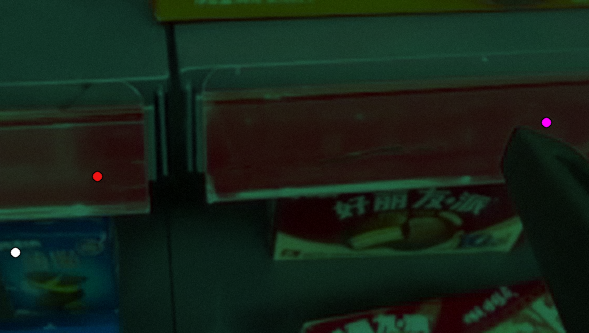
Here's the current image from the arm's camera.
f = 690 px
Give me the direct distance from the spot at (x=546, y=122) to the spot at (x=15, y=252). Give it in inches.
15.9
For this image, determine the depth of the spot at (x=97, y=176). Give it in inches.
9.3
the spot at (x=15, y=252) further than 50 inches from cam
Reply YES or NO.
NO.
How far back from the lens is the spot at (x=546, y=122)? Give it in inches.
10.3
